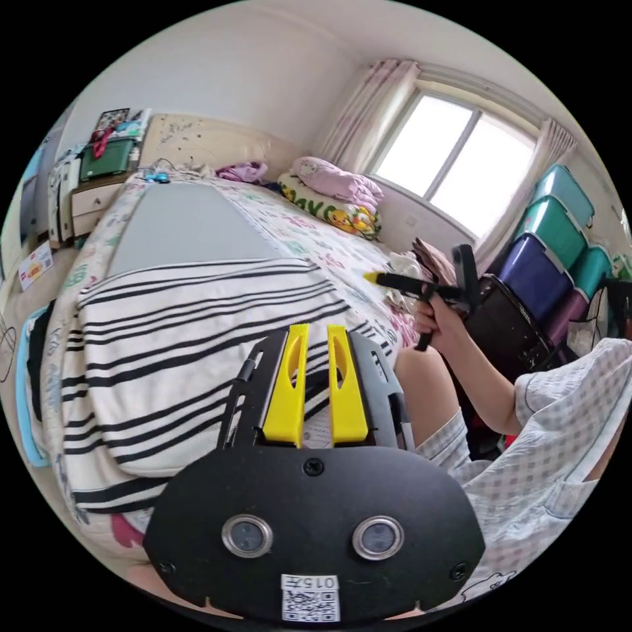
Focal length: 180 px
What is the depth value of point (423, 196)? 1.554 m.
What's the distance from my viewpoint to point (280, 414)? 0.067 m.
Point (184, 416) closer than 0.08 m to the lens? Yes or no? No.
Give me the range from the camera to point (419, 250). 0.983 m.
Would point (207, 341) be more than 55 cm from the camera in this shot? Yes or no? No.
